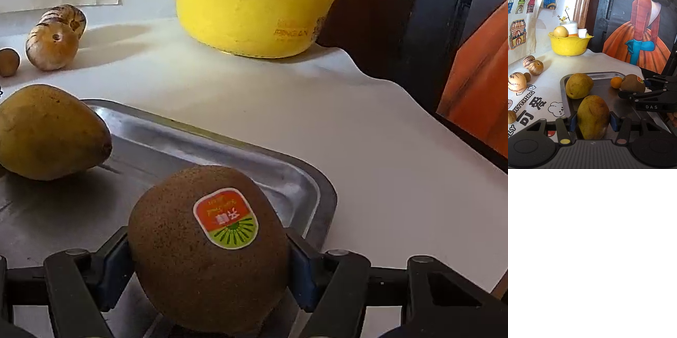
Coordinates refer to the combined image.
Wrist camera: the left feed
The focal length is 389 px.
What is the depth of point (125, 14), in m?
0.478
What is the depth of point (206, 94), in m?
0.333
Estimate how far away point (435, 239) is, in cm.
21.0
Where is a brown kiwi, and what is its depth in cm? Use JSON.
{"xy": [207, 251], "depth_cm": 10.4}
